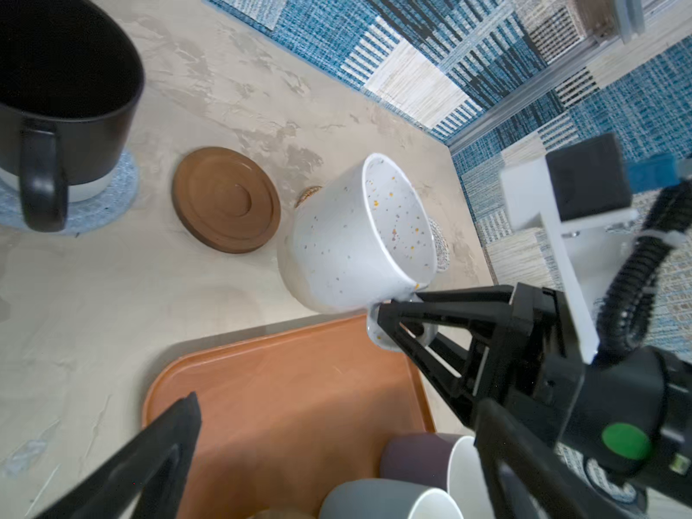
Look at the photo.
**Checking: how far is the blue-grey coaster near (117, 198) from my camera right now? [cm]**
22.9 centimetres.

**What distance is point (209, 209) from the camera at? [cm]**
27.5 centimetres.

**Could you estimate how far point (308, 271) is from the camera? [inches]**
7.6 inches.

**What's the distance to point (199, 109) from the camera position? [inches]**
12.3 inches.

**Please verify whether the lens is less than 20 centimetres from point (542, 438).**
Yes.

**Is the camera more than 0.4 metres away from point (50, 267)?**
No.

